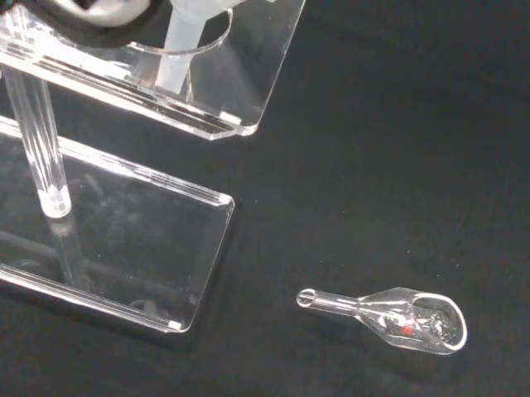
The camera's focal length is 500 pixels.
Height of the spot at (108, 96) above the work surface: 16.9 cm.
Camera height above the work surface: 29.3 cm.
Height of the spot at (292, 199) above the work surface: 0.0 cm.
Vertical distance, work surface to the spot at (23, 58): 16.9 cm.
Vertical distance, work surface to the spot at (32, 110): 9.6 cm.
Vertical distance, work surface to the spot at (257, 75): 17.5 cm.
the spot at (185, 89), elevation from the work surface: 17.4 cm.
